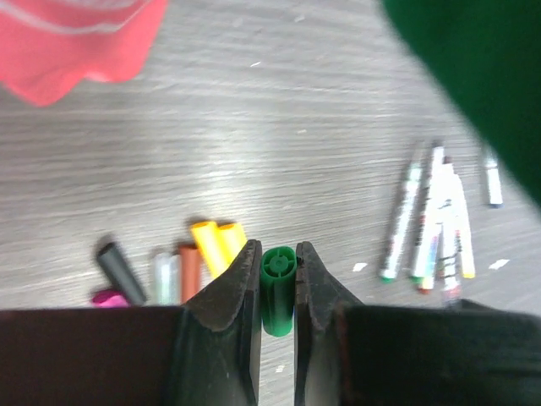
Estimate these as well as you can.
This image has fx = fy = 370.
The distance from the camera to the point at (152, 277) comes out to 22.1 cm.
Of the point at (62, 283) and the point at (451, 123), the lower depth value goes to the point at (62, 283).
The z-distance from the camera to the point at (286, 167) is 25.0 cm.
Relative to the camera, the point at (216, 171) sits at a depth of 22.6 cm.
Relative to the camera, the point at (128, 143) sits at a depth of 19.8 cm.
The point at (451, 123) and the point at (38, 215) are 32.3 cm apart.
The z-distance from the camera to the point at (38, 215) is 18.5 cm.
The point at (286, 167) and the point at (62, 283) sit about 15.0 cm from each other.
